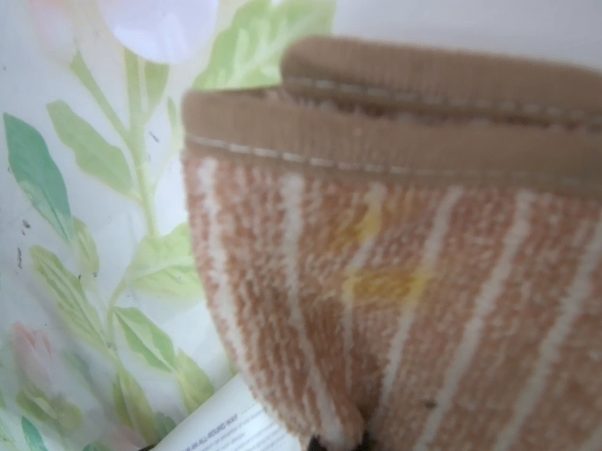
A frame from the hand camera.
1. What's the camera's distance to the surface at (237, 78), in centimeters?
approx. 10.2 cm
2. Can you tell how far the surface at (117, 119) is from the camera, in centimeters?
approx. 12.7 cm
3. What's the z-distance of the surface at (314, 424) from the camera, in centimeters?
approx. 7.6 cm
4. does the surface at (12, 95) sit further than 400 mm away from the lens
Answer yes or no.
no
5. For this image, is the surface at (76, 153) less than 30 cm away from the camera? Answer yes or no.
yes
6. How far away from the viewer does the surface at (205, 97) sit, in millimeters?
approx. 102 mm
